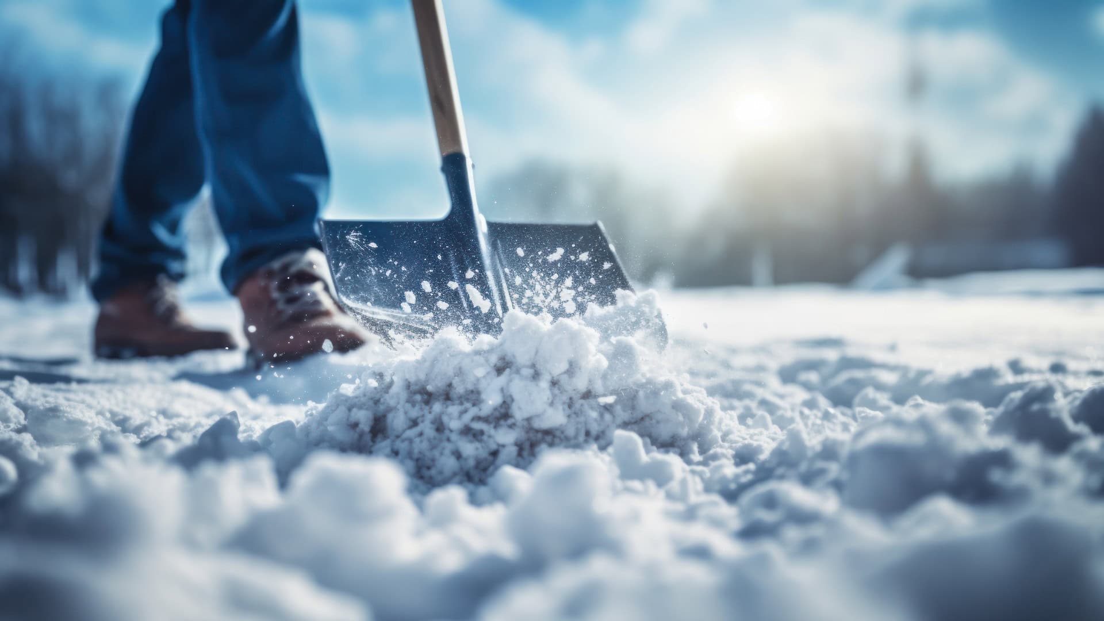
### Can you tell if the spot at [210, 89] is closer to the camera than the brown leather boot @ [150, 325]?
yes

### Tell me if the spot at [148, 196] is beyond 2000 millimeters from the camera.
no

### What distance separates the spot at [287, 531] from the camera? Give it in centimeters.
42.1 centimeters

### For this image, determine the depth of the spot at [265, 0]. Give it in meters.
1.095 meters

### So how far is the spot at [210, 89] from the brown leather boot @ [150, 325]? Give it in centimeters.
55.3 centimeters

